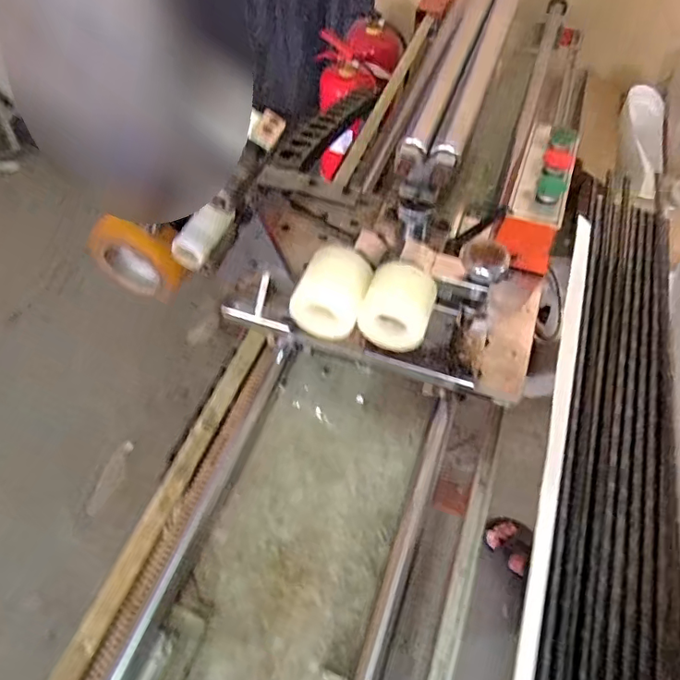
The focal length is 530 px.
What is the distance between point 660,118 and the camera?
1.688 meters

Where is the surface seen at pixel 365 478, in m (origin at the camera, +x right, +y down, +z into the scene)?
(0.033, 0.180, 0.696)

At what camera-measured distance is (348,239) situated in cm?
81.8

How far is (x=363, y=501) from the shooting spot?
2.223 ft

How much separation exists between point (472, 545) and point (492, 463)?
0.109m

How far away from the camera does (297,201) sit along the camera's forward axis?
849 millimetres

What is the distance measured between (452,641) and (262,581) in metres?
0.227

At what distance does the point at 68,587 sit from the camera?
1356 millimetres

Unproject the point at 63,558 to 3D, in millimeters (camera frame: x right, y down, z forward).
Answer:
(-712, 562, 1373)

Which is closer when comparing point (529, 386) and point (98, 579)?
point (529, 386)

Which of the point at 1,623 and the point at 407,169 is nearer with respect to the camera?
the point at 407,169

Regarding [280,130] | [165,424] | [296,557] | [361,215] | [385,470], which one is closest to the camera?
[280,130]

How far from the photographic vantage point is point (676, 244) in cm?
159.1

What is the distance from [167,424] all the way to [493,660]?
1041 mm

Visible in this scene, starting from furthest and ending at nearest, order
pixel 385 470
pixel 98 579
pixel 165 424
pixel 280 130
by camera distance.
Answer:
pixel 165 424 > pixel 98 579 > pixel 385 470 > pixel 280 130

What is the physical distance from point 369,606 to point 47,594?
43.17 inches

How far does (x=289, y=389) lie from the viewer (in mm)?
771

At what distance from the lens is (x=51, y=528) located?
1381 mm

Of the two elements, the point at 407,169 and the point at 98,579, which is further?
the point at 98,579

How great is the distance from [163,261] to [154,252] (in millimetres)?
14

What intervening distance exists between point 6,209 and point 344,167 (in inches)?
50.05

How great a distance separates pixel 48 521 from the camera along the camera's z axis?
4.543 feet

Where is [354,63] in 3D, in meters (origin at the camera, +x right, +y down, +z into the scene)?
(0.045, -0.873, 1.685)
